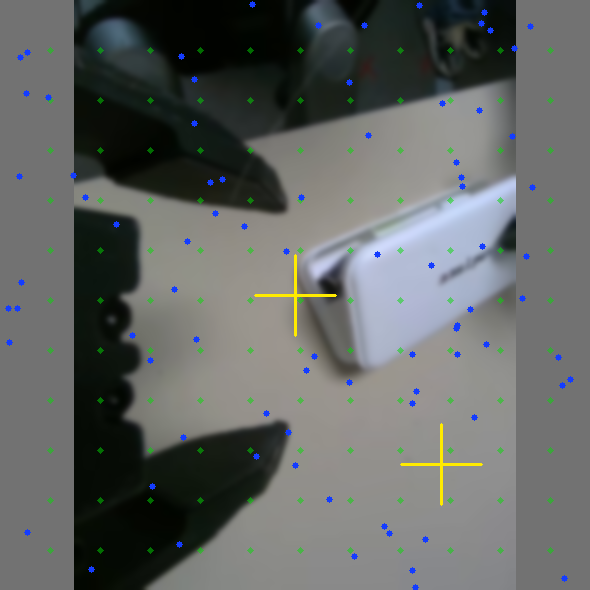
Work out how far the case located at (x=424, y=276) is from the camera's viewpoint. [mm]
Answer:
The depth is 241 mm.
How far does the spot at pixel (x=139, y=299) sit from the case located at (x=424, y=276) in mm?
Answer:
Around 182 mm, point to point.
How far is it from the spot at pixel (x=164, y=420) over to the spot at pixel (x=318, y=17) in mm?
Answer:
~447 mm
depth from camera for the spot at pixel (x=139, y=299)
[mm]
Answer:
Its depth is about 217 mm.
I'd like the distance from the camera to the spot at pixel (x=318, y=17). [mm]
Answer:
I'd estimate 410 mm.
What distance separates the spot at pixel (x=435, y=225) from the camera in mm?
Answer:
Close to 230 mm.
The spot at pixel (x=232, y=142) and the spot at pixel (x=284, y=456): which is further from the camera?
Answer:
It's the spot at pixel (x=284, y=456).
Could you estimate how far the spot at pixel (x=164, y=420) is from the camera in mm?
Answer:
I'd estimate 215 mm.
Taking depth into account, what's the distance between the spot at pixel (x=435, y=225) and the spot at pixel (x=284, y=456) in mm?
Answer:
They're about 179 mm apart.
